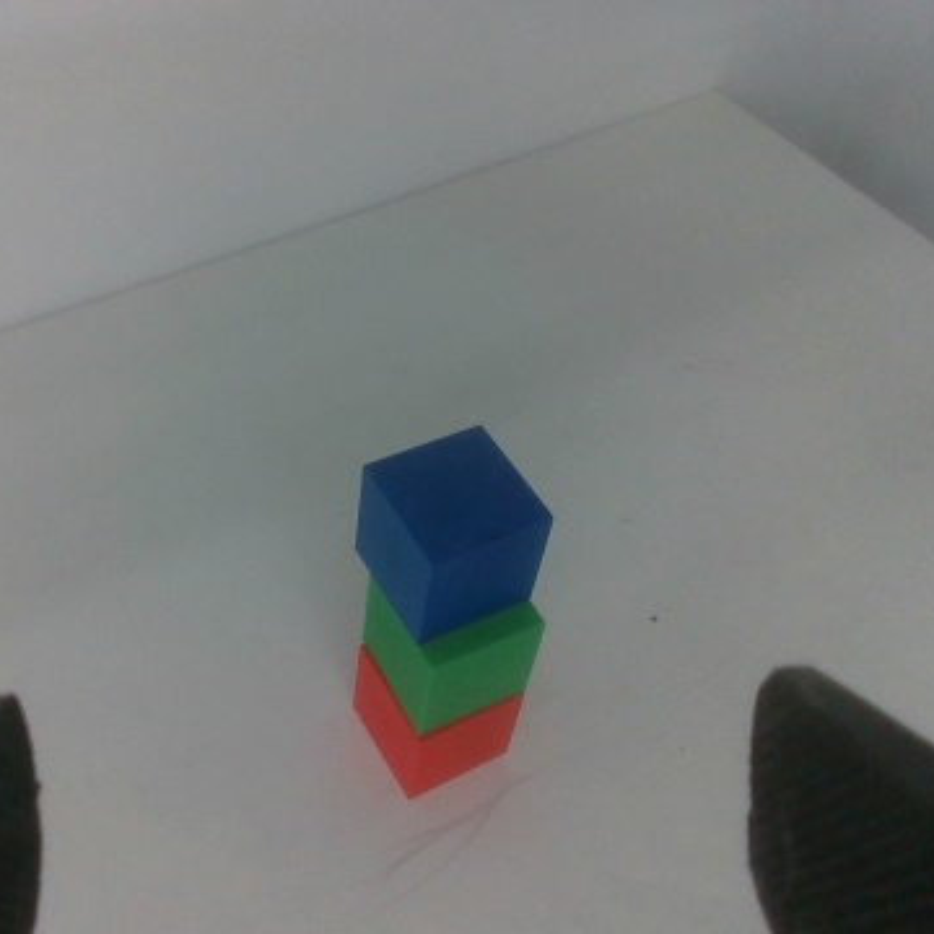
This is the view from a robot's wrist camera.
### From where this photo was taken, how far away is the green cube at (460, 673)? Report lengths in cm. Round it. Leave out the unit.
44

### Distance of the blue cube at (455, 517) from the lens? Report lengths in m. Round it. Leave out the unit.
0.40

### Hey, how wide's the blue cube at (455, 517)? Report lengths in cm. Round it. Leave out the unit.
7

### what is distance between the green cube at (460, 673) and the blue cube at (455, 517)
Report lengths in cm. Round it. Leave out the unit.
7

